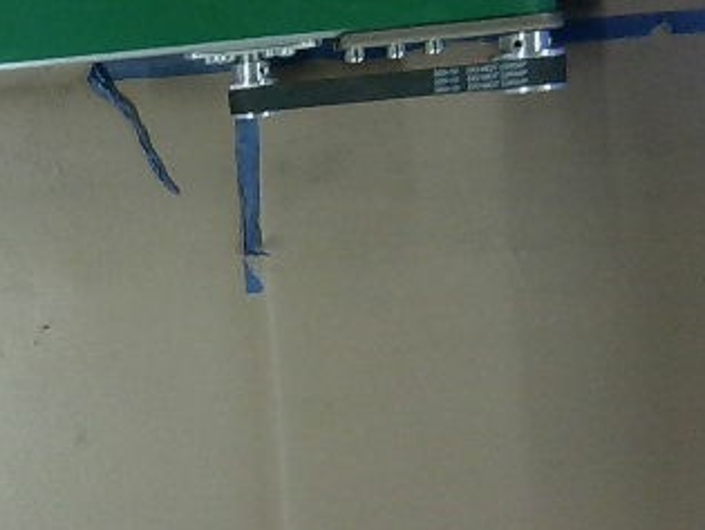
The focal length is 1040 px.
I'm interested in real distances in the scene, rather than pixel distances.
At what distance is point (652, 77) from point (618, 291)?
0.306ft

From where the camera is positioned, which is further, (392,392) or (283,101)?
(392,392)

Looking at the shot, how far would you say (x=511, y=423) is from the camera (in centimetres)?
47.6

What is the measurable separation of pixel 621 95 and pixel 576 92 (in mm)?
19

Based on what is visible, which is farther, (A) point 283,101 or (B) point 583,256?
(B) point 583,256

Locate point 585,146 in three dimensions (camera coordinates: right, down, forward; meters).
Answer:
(0.098, -0.051, 0.459)

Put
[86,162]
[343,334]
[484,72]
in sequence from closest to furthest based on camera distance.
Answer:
[484,72] → [86,162] → [343,334]

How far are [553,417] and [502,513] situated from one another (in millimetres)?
49

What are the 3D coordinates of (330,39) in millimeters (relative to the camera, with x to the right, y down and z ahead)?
(-8, -81, 371)

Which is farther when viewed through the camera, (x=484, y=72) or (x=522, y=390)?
(x=522, y=390)

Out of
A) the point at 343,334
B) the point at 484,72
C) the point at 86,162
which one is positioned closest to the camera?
the point at 484,72

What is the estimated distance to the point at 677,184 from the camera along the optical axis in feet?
1.533

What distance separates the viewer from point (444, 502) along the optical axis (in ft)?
1.569

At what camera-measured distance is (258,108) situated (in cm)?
39.3

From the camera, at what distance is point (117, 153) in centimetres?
43.2

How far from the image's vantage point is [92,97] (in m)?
0.426

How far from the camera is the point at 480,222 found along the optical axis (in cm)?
45.9

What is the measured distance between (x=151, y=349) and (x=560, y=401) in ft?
0.597

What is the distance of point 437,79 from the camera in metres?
0.379

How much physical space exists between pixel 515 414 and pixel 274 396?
0.352ft

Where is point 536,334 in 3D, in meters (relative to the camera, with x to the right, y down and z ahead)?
(0.079, 0.030, 0.471)

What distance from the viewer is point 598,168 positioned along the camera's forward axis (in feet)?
1.514

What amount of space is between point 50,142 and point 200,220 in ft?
0.236
